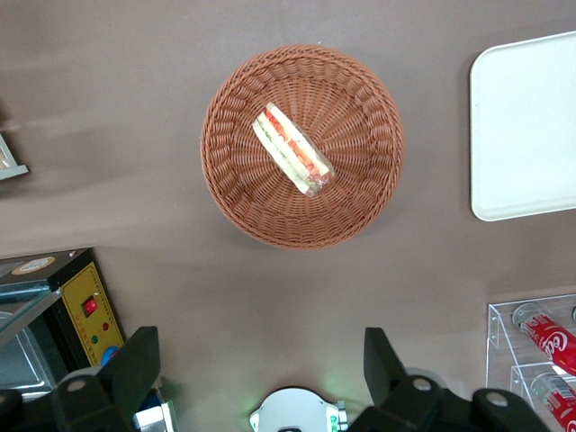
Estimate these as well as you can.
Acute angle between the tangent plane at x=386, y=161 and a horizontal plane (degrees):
63
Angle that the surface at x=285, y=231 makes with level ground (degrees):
58
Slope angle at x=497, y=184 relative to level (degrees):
1
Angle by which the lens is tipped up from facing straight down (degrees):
19
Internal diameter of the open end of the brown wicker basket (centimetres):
27.4
